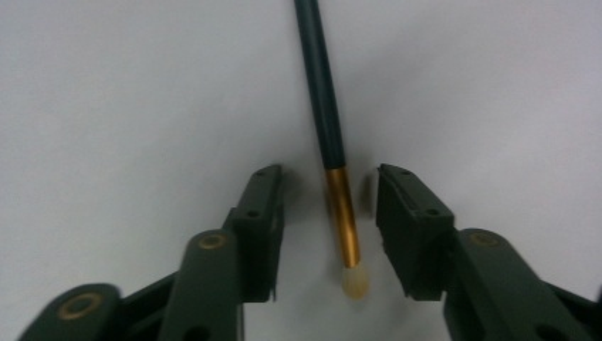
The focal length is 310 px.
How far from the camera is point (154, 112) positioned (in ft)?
0.321

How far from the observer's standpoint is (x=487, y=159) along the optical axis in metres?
0.113

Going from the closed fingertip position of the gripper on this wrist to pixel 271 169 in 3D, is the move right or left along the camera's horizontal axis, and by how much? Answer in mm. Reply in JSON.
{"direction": "left", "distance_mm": 19}

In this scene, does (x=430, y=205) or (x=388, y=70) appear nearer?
(x=430, y=205)

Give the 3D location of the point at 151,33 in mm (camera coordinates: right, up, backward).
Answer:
(-46, 42, -93)

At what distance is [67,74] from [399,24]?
10.5cm

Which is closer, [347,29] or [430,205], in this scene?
[430,205]

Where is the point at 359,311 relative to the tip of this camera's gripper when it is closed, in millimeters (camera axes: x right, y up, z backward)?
(13, -48, -8)

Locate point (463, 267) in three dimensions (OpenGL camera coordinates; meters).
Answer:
(0.032, -0.019, -0.061)

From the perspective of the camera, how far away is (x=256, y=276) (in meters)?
0.071

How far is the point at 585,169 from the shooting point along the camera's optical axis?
0.118 metres

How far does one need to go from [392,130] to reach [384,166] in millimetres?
18

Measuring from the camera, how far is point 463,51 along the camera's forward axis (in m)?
0.104

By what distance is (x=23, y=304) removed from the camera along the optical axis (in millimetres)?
107

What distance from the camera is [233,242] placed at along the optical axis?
0.066 meters

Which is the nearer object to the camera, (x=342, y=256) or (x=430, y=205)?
(x=430, y=205)

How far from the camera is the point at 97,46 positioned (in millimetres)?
92

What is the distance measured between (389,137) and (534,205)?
0.216 ft

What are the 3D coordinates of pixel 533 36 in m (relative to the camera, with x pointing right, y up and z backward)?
(0.079, 0.046, -0.105)

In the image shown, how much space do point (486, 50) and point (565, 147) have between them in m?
0.050

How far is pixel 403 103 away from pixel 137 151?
0.090 meters

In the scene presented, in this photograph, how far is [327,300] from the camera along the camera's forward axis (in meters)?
0.118

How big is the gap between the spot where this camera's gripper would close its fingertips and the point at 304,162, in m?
0.015

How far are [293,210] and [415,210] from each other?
0.048 m

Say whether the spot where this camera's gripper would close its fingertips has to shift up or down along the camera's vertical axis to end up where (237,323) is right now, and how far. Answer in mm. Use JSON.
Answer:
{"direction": "down", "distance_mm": 17}
